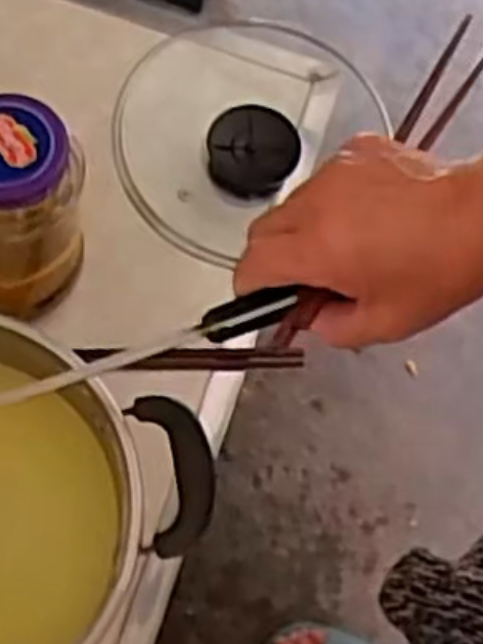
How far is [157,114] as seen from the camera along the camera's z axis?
2.671ft

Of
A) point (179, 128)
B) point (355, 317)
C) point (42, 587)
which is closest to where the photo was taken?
point (355, 317)

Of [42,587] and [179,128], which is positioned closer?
[42,587]

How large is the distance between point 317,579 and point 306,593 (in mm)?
21

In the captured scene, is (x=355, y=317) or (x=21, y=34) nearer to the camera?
(x=355, y=317)

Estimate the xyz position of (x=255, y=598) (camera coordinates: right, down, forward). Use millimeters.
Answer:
(14, 316, 1219)

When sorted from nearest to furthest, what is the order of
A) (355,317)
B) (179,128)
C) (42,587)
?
(355,317), (42,587), (179,128)

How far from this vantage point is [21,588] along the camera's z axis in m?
0.631

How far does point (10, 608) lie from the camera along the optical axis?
0.625 metres

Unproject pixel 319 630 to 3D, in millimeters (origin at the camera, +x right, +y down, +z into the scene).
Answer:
(83, 336, 1168)

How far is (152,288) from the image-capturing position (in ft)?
2.534

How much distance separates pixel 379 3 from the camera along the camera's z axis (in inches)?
61.48

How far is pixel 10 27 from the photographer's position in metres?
0.871

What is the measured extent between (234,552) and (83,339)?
0.524m

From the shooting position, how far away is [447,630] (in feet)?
2.327

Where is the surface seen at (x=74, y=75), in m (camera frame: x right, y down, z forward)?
(-0.141, -0.208, 0.857)

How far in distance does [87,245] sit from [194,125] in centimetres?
13.8

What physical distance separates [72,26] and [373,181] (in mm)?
494

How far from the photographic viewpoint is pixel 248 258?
481 millimetres

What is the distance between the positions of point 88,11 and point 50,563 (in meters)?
0.468

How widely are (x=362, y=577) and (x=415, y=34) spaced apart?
80.9cm

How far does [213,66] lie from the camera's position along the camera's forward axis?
0.851 metres
